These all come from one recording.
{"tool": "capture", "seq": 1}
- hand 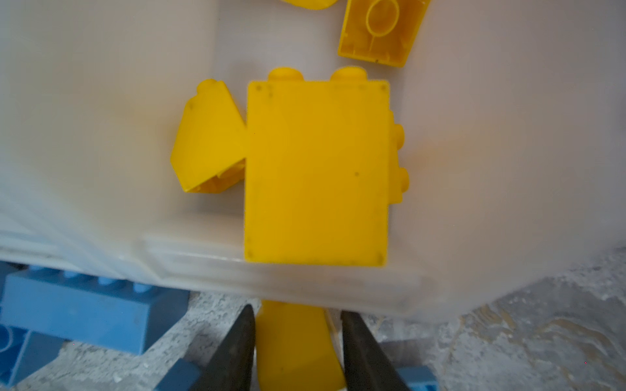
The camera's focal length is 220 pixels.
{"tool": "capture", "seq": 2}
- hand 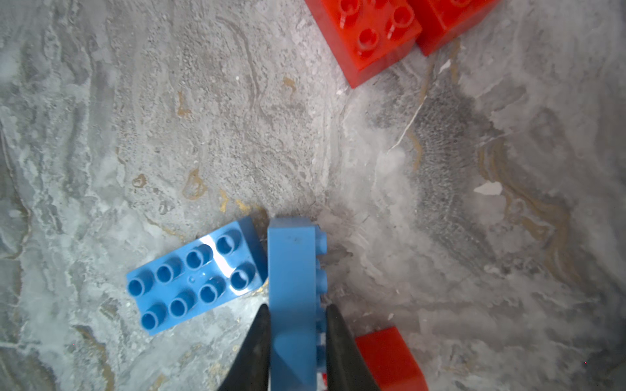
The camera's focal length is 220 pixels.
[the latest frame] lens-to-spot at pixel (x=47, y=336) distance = 135 millimetres
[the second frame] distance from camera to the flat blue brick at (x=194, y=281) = 106 millimetres
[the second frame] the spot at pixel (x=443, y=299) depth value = 113 millimetres
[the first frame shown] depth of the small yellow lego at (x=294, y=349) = 82 millimetres
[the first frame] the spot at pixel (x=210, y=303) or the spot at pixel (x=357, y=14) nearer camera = The spot at pixel (x=357, y=14)
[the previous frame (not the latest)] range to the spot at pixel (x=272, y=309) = 89 millimetres
